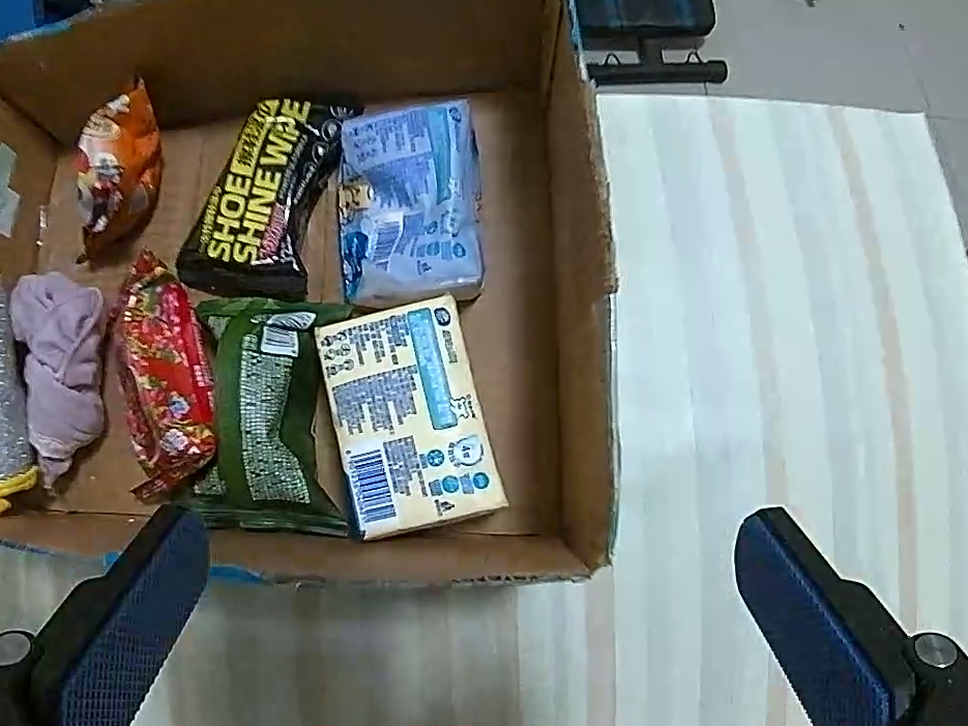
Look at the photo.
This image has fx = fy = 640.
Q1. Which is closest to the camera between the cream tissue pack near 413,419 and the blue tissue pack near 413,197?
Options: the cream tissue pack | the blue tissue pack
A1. the cream tissue pack

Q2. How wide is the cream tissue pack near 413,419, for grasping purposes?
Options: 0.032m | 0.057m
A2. 0.057m

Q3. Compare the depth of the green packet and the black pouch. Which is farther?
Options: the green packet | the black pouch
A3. the black pouch

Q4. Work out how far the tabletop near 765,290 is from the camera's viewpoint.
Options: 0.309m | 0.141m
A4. 0.309m

